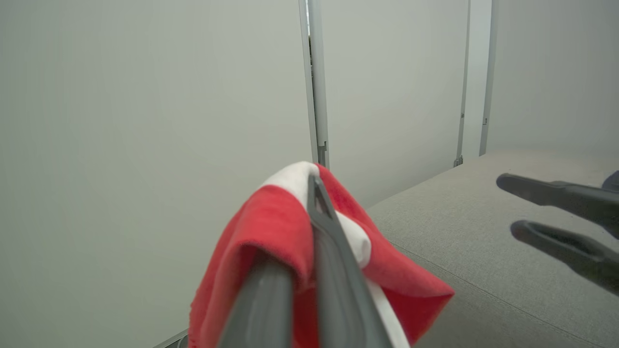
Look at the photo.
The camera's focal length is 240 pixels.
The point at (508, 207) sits 21in from the camera.
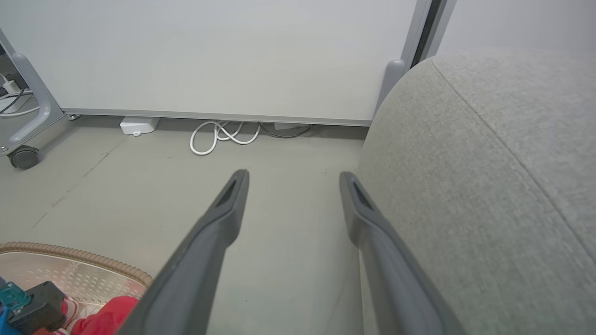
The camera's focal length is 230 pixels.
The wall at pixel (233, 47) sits 20in from the camera.
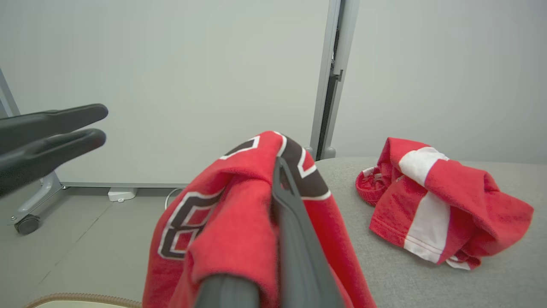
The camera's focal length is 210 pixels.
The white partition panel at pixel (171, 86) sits 24in from the camera.
